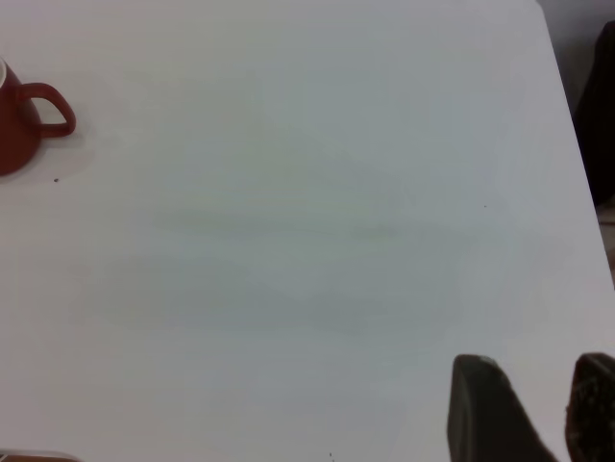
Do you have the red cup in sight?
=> yes
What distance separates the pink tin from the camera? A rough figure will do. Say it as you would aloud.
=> not found
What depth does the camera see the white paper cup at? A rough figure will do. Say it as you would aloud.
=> no white paper cup visible
